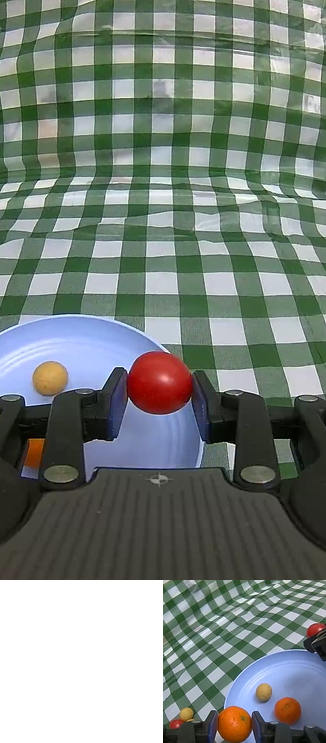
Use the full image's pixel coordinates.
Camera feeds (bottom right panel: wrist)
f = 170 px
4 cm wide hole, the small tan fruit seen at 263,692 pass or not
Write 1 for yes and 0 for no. 1
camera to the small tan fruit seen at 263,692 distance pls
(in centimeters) Approx. 26.4 cm
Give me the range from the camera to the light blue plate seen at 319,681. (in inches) Approx. 10.1 in
